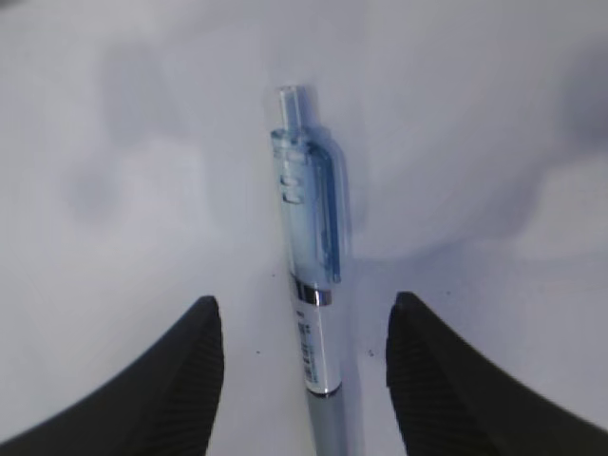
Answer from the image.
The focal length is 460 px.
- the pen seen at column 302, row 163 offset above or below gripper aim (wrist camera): 33mm up.
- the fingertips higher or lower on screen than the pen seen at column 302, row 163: Lower.
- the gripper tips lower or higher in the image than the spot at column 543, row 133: Lower.
